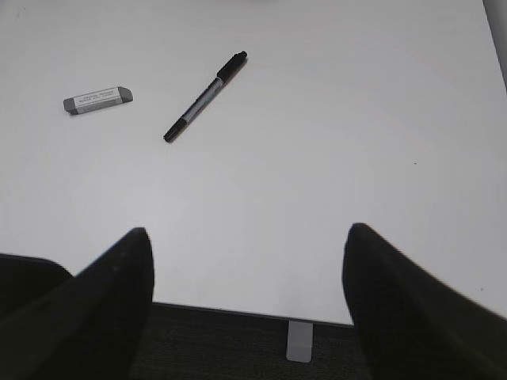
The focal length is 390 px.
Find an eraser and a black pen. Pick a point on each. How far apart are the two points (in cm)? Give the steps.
Eraser: at (80, 104), depth ≈ 38.4 cm
Black pen: at (226, 73), depth ≈ 41.3 cm
Difference across the image ≈ 14.6 cm
Depth difference = 41.3 − 38.4 = 2.9 cm
Straight-line distance = √(difference across the image² + depth difference²) = √(14.6² + 2.9²) = 14.9 cm
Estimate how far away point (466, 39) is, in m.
0.463
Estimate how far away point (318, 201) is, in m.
0.358
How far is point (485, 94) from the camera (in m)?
0.426
